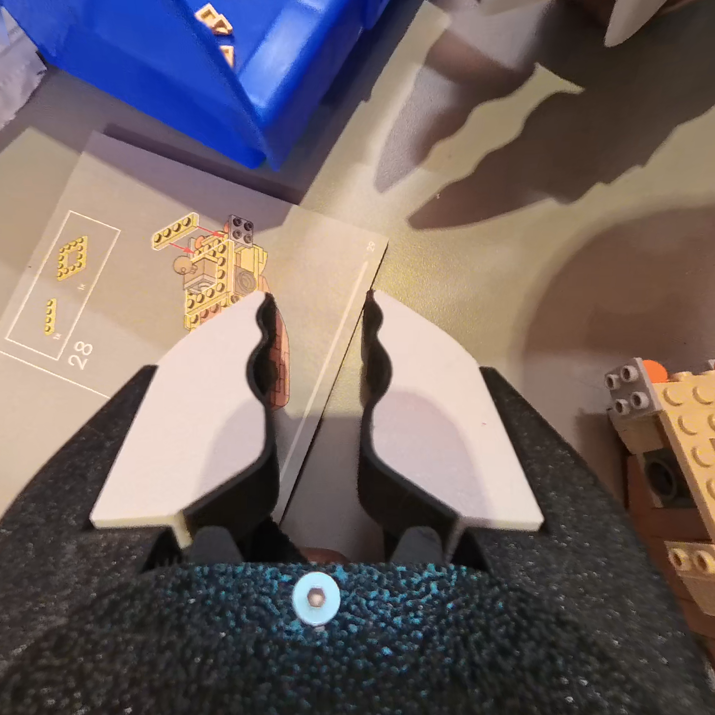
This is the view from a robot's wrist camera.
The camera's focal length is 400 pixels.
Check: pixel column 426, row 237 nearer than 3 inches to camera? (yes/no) no
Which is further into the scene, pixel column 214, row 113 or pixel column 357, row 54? In terms of distance to the camera, between pixel column 214, row 113 and pixel column 357, row 54 the larger belongs to pixel column 357, row 54.
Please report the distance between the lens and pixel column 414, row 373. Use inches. From where the picture was taken, pixel column 414, row 373 is about 3.7 inches away.
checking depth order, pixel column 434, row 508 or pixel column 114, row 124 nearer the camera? Looking at pixel column 434, row 508 and pixel column 114, row 124, what sits nearer the lens is pixel column 434, row 508.
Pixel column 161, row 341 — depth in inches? Pixel column 161, row 341 lies at roughly 5.6 inches from the camera.
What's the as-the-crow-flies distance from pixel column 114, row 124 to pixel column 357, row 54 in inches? The Euclidean distance from pixel column 114, row 124 to pixel column 357, row 54 measures 4.1 inches.
